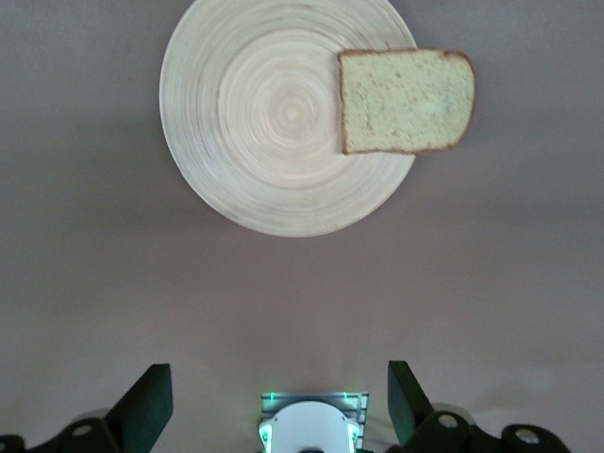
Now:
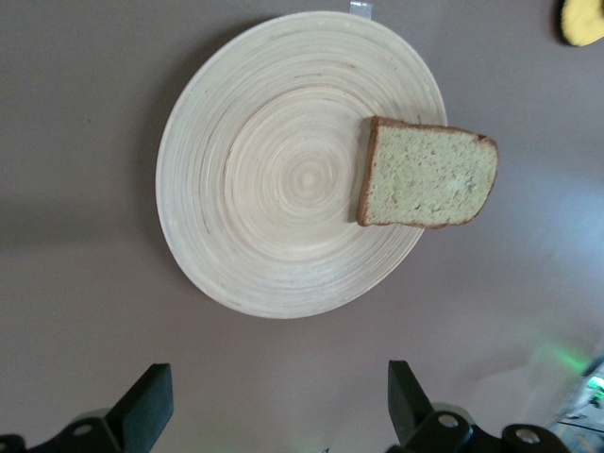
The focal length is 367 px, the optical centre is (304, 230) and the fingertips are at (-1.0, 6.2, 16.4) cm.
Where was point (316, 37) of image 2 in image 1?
out of view
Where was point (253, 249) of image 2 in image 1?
[251, 174]
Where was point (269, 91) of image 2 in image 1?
[241, 38]
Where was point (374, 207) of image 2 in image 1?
[352, 135]
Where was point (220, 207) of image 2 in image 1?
[217, 137]
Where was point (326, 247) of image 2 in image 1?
[319, 177]
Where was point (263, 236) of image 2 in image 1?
[259, 164]
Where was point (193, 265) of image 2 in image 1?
[198, 181]
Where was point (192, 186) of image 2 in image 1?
[191, 119]
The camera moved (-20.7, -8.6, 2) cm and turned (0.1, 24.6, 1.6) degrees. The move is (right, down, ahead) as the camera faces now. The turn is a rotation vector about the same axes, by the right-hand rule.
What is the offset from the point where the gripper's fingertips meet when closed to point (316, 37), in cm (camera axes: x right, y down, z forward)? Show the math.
Same point in image 1: out of view, so can't triangulate
Estimated depth ≈ 30.2 cm
Right of the camera ≈ 1.0 cm
Down from the camera ≈ -16.1 cm
From the fingertips = (right, down, depth) − fingertips = (1.0, -16.1, 30.2) − (-1.0, 6.2, 16.4) = (2.0, -22.3, 13.8) cm
Between the fingers? no
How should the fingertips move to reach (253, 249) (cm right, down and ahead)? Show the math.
Same point in image 1: (251, 174)
Lens distortion: small
Without the rotation = (251, 174) rotated by (-0.1, -24.6, -1.6) degrees = (65, 169)
Disparity in x = 65 − 253 = -188 px
Pixels from centre = 65 − 304 = -239 px
Depth = (focal length × move right − pixels from centre × move ahead) / disparity = (367 × (-20.7) − (-239) × 2) / (-188) = (-7596.9 − (-478)) / (-188) = -7118.9 / (-188) = 37.9 cm
Right of the camera = (x − centre x) × depth / focal length = (253 − 304) × 37.9 / 367 = -5.3 cm
Down from the camera = (y − centre y) × depth / focal length = (249 − 230) × 37.9 / 367 = 2.0 cm
From the fingertips = (right, down, depth) − fingertips = (-5.3, 2.0, 37.9) − (-1.0, 6.2, 16.4) = (-4.3, -4.2, 21.5) cm
Between the fingers? no
